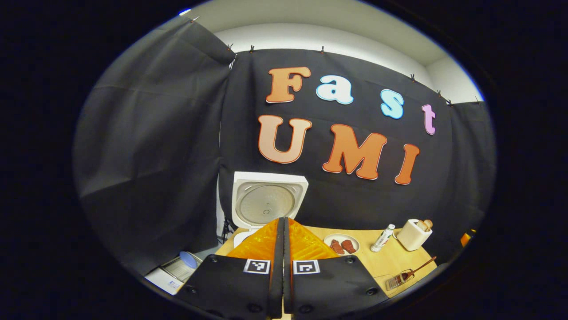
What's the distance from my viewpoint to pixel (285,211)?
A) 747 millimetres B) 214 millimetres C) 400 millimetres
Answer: C) 400 millimetres
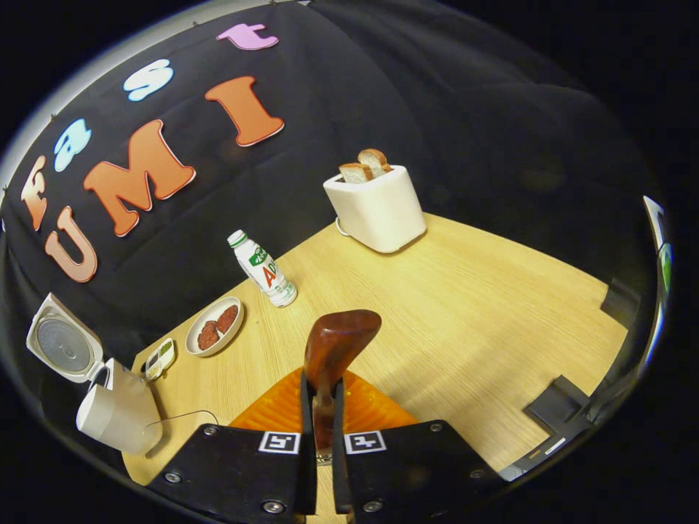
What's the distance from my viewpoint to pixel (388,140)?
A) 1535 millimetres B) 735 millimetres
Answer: B) 735 millimetres
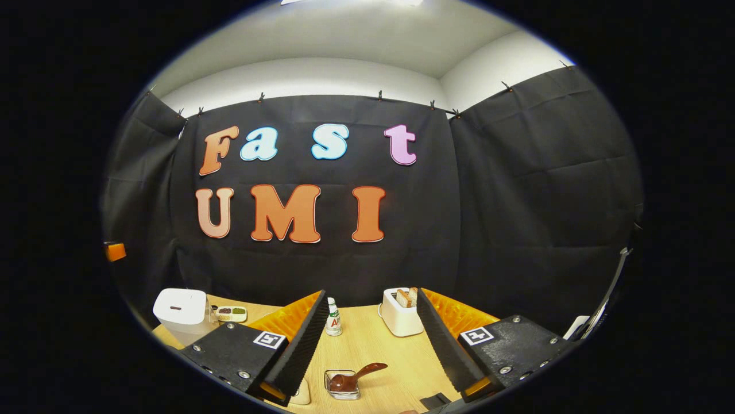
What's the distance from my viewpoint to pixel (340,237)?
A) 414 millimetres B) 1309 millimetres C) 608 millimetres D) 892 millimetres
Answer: D) 892 millimetres
